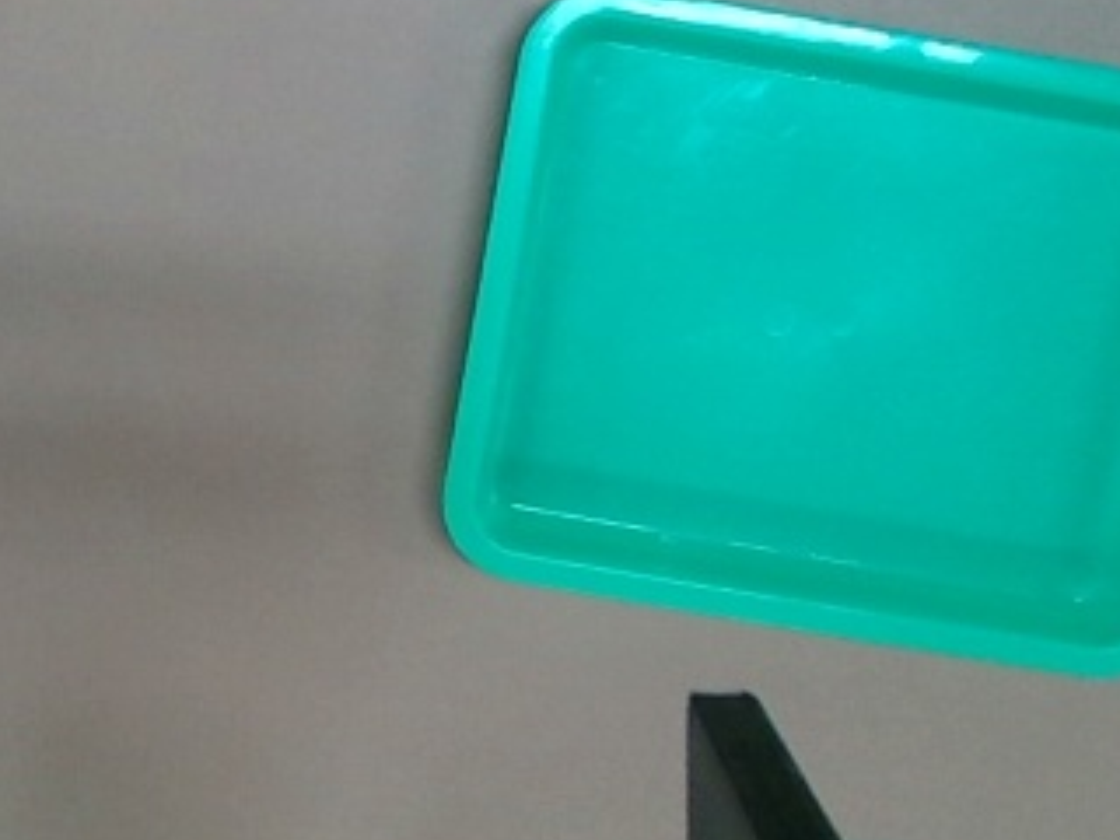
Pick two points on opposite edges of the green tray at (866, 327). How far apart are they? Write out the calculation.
Real span: about 25.9 cm
Edge pixels: (821, 629), (920, 38)
Span in pixels = sqrt((920 - 821)^2 + (629 - 38)^2) = 599 px
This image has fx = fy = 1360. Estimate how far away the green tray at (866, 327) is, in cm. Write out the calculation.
Depth = focal length * real span / span in pixels = 1360 * 25.9 / 599 = 58.8 cm
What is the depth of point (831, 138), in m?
0.594
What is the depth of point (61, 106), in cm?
60.6
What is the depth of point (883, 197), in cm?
59.6
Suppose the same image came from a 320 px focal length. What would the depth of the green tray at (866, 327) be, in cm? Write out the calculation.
Depth = focal length * real span / span in pixels = 320 * 25.9 / 599 = 13.8 cm
